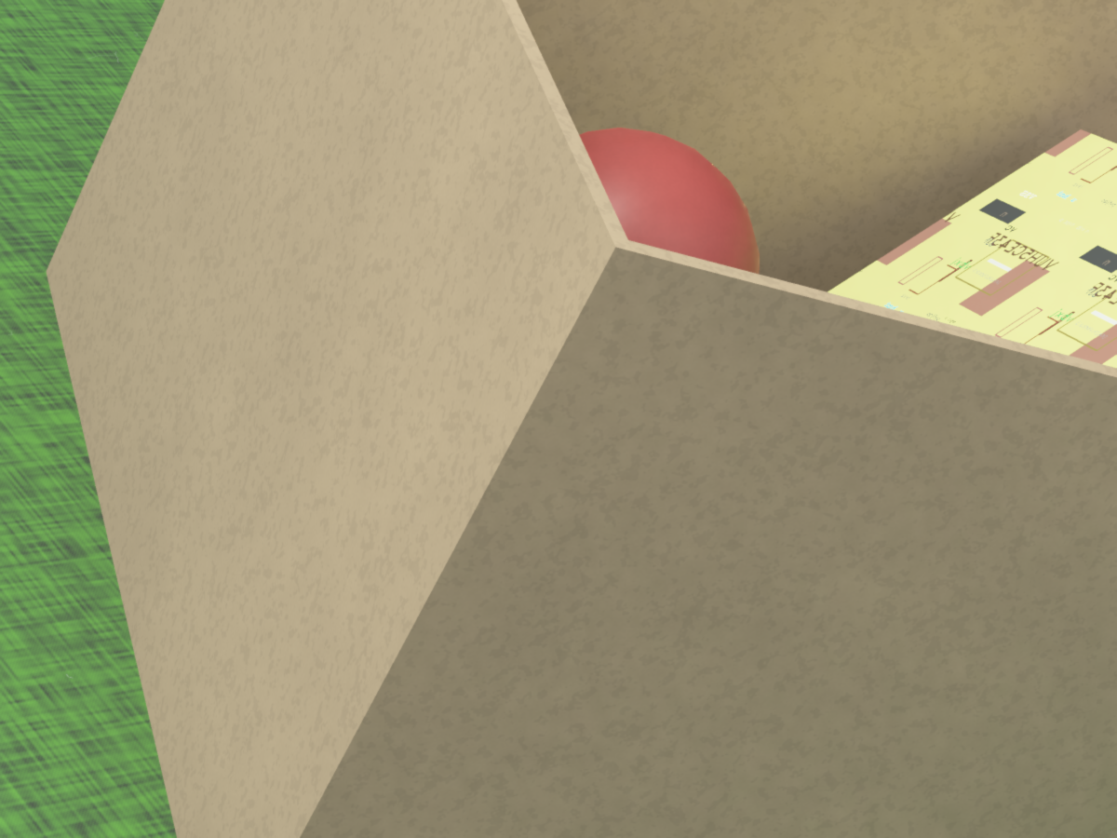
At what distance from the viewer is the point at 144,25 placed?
1185 millimetres

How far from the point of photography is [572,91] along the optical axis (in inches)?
40.47

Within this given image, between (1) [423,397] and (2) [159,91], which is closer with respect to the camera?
(1) [423,397]

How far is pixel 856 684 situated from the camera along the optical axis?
0.786 meters

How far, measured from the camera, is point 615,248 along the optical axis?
2.272 feet

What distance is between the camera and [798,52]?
104.0 centimetres

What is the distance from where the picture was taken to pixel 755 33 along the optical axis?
3.385 feet

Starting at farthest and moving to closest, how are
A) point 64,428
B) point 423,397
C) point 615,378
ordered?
1. point 64,428
2. point 423,397
3. point 615,378

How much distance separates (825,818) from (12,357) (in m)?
0.299

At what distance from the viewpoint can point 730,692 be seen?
2.552 feet

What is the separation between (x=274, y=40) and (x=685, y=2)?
17.1 cm

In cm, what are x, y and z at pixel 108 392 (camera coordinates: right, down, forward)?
(-12.6, -0.7, 95.2)

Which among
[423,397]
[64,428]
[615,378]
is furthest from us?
[64,428]

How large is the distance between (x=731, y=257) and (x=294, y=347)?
0.360ft

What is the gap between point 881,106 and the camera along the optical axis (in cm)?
106.0

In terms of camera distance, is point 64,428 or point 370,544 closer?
point 370,544

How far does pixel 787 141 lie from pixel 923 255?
0.186 ft

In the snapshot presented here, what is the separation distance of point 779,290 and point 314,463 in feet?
0.489

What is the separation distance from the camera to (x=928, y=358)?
731mm

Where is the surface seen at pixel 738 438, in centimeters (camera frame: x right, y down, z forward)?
(3.9, 0.4, 73.2)

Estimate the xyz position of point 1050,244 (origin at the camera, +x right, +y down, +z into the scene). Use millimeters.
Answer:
(146, -52, 1011)

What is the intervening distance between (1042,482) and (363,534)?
154 mm
